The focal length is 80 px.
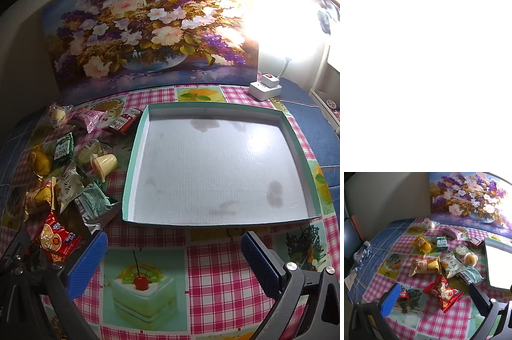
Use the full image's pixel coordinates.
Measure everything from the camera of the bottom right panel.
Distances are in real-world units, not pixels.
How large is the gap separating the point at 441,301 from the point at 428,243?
211 millimetres

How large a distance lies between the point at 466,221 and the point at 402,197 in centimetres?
52.1

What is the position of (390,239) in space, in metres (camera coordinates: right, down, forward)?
(-0.227, -0.099, 0.438)

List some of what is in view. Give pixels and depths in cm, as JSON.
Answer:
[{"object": "red peanut packet", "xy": [443, 293], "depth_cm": 16.1}, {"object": "yellow pack", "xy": [422, 244], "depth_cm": 28.7}, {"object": "beige cheese-roll pack", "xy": [425, 267], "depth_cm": 23.0}, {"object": "green carton", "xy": [441, 243], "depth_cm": 30.0}, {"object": "pale green pack", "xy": [472, 275], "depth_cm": 19.2}, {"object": "small red candy", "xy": [404, 295], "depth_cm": 20.0}]

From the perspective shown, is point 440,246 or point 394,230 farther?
point 394,230

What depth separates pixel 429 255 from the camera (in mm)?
305

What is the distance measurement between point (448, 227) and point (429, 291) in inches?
11.84

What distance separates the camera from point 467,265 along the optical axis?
8.77 inches

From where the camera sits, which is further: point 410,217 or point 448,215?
point 410,217

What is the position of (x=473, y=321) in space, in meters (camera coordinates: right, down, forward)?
(0.113, 0.168, 0.126)

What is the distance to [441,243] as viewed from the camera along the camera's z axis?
11.95 inches

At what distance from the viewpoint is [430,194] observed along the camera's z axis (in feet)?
1.217

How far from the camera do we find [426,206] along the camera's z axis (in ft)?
1.656

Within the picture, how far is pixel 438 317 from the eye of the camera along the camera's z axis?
0.156m

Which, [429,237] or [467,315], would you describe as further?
[429,237]

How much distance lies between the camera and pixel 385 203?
22.11 inches

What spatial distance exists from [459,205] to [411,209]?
379 mm

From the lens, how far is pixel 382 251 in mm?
379
